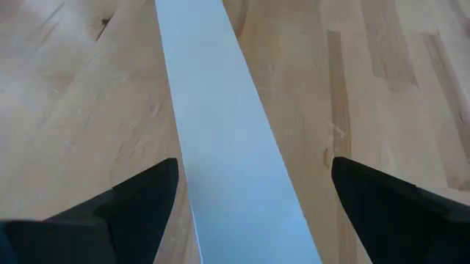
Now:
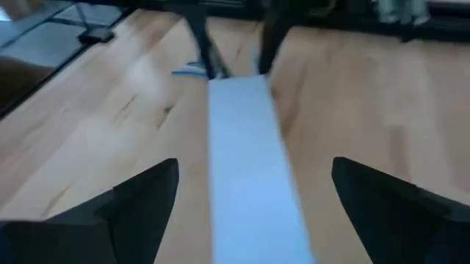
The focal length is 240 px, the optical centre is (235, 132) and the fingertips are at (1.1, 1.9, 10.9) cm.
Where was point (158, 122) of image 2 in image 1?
[95, 35]
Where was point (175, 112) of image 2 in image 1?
[115, 23]
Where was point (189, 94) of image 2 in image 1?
[127, 4]
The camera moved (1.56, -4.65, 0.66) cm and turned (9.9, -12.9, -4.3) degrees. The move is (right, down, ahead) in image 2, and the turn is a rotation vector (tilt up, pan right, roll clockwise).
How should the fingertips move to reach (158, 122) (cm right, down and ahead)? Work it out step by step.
In image 1: (95, 35)
Lens distortion: small
Corrected for the turn = (95, 35) rotated by (-9.9, 12.9, 4.3) degrees = (170, 80)
Parallax in y = 80 - 122 = -42 px
Pixels from centre = 80 - 132 = -52 px
Depth = (focal length · move down - pixels from centre · move ahead) / parallax = (240 · (-4.65) - (-52) · 0.66) / (-42) = (-1116 - (-34.32)) / (-42) = -1081.68 / (-42) = 25.8 cm
Right of the camera = (x - centre x) · depth / focal length = (158 - 235) · 25.8 / 240 = -8.3 cm
Down from the camera = (y - centre y) · depth / focal length = (122 - 132) · 25.8 / 240 = -1.1 cm
Offset = (right, down, depth) - fingertips = (-8.3, -1.1, 25.8) - (1.1, 1.9, 10.9) = (-9.4, -3.0, 14.9) cm
Between the fingers? no
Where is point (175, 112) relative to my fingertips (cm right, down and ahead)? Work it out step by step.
In image 1: (115, 23)
Lens distortion: small
Corrected for the turn = (115, 23) rotated by (-9.9, 12.9, 4.3) degrees = (187, 70)
Parallax in y = 70 - 112 = -42 px
Pixels from centre = 70 - 132 = -62 px
Depth = (focal length · move down - pixels from centre · move ahead) / parallax = (240 · (-4.65) - (-62) · 0.66) / (-42) = (-1116 - (-40.92)) / (-42) = -1075.08 / (-42) = 25.6 cm
Right of the camera = (x - centre x) · depth / focal length = (175 - 235) · 25.6 / 240 = -6.4 cm
Down from the camera = (y - centre y) · depth / focal length = (112 - 132) · 25.6 / 240 = -2.1 cm
Offset = (right, down, depth) - fingertips = (-6.4, -2.1, 25.6) - (1.1, 1.9, 10.9) = (-7.5, -4.0, 14.7) cm
Between the fingers? no
